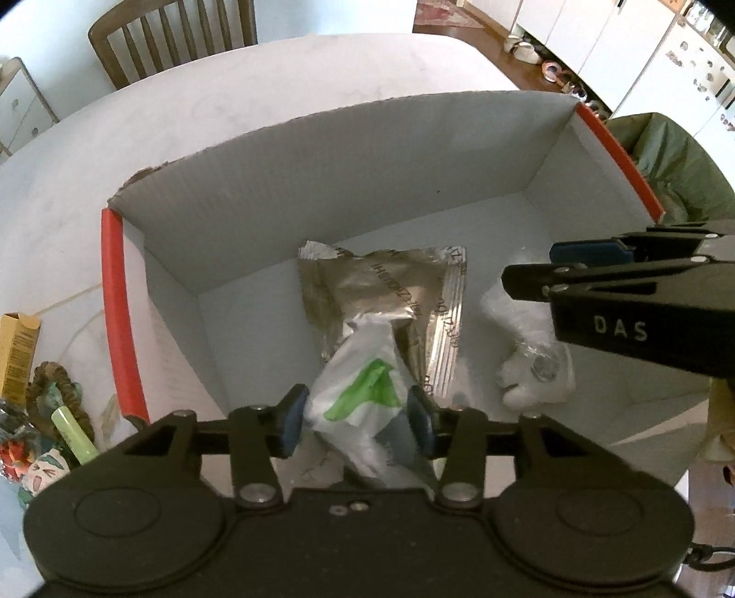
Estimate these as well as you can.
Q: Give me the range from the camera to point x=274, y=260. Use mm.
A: 218 millimeters
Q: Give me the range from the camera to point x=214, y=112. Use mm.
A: 274 millimeters
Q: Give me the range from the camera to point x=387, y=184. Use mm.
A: 194 millimeters
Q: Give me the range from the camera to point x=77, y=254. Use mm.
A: 221 millimeters
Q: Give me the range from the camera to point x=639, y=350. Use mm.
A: 78 millimeters
